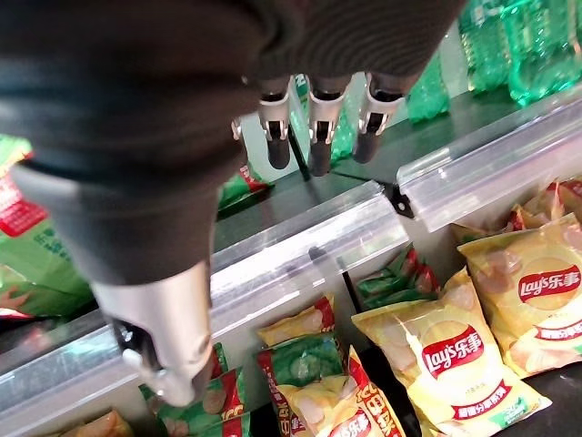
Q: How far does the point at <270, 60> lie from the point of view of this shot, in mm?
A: roughly 67 millimeters
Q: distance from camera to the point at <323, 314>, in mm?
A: roughly 455 millimeters
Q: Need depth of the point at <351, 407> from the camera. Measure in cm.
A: roughly 35.9 centimeters
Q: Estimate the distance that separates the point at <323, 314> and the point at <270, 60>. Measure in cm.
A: roughly 43.0 centimeters
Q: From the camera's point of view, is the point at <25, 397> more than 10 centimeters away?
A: yes
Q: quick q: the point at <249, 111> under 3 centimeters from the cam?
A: no
